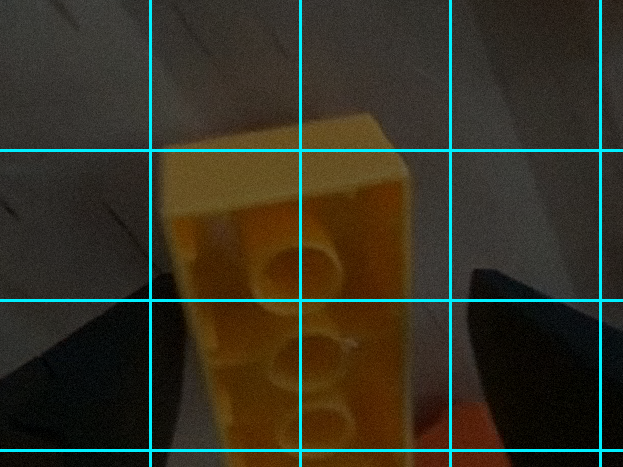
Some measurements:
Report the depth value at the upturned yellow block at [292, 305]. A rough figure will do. 9 cm.
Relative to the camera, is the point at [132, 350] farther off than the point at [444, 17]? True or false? False.
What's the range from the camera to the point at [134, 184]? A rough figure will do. 11 cm.
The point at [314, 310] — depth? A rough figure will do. 9 cm.
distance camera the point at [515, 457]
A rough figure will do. 10 cm.
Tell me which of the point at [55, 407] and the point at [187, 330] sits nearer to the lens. The point at [55, 407].
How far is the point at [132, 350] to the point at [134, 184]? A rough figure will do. 4 cm.
